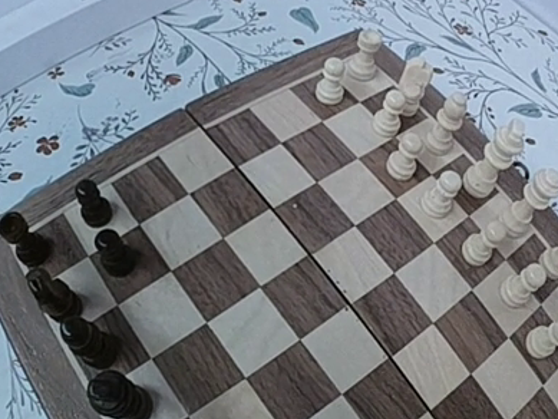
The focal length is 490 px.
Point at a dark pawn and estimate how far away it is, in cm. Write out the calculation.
Location: (115, 396)
Opposite edges: (106, 417), (131, 383)
Apparent size = √((131 − 106)² + (417 − 383)²) = 42 px
True size ≈ 1.5 cm
Depth = focal length × true size ÷ apparent size = 490 × 1.5 ÷ 42 = 17.5 cm
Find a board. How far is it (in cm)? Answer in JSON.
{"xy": [319, 346], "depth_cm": 21.2}
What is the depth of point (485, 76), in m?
0.30
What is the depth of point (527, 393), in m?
0.20
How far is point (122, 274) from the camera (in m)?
0.23
